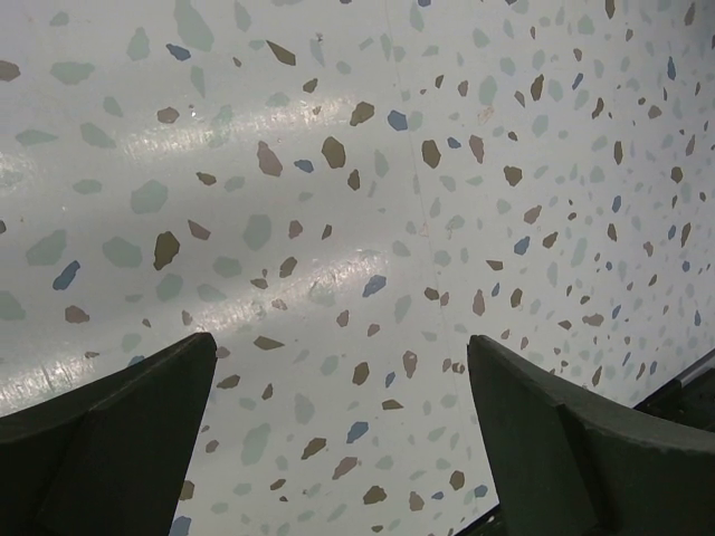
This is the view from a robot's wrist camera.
How much distance separates the camera from point 502,77?
31.2 cm

Less than 20 cm between the lens and point 364,296?
No

Does the camera see point 363,22 at a greater distance than point 498,75?
No

Which is further into the scene, point 160,50 or point 242,460?
Point 242,460

